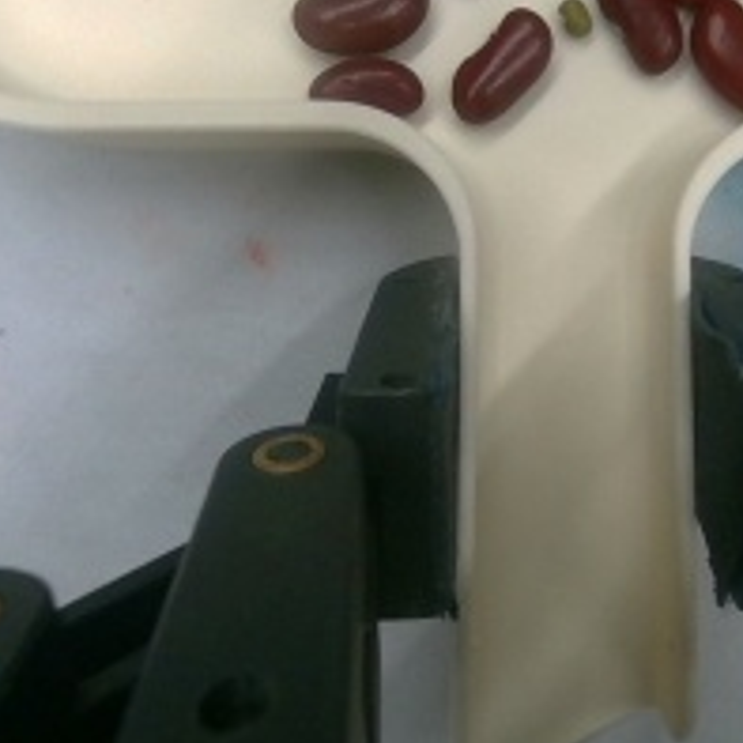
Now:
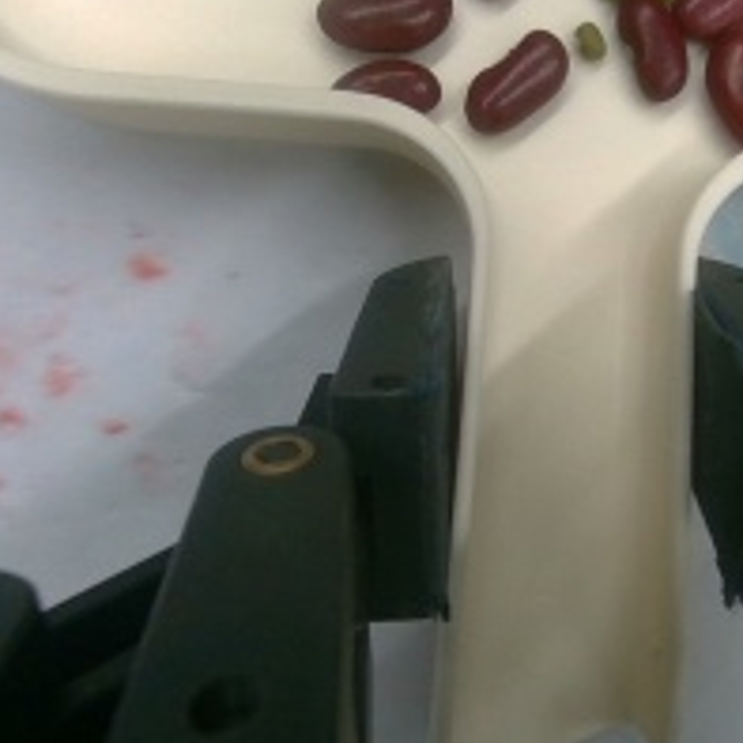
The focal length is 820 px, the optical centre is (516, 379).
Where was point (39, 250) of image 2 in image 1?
out of view
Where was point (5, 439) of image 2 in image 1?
out of view
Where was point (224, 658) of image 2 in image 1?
on the gripper
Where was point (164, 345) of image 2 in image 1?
out of view
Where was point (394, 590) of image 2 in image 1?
on the gripper
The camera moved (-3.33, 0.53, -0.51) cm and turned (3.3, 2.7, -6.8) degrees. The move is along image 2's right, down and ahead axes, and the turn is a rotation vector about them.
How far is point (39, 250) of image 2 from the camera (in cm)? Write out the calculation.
Match in image 1: out of view, so can't triangulate
Depth by eye ≈ 10.4 cm
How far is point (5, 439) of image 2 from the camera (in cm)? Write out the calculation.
Match in image 1: out of view, so can't triangulate
Depth by eye ≈ 10.3 cm
